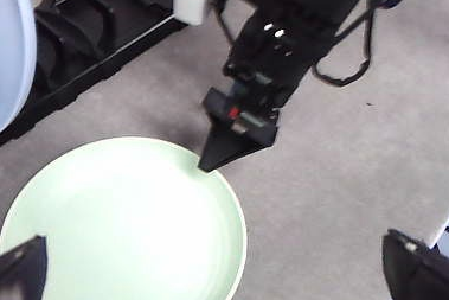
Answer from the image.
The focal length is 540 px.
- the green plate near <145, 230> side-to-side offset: left 6.2 centimeters
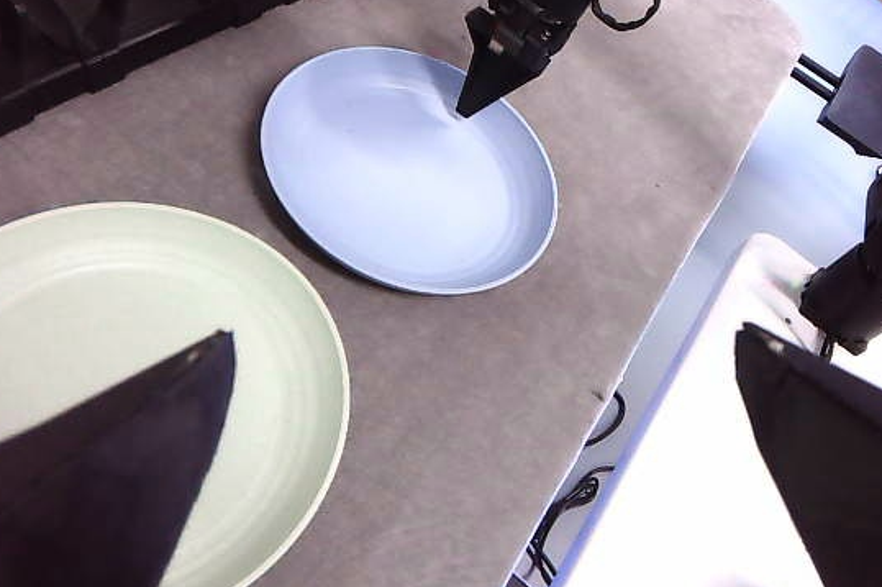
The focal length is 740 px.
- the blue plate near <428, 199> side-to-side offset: left 3.8 centimeters
